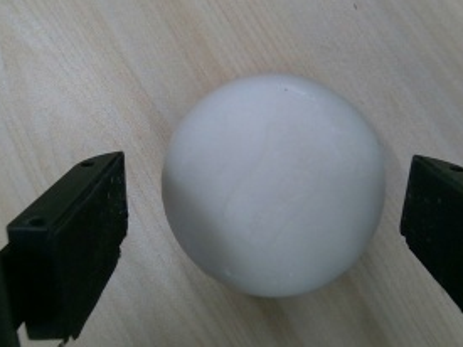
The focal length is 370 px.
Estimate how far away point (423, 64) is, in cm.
13.3
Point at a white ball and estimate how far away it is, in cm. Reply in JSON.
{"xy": [275, 184], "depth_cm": 9.9}
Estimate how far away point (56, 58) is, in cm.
13.9
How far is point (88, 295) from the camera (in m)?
0.074
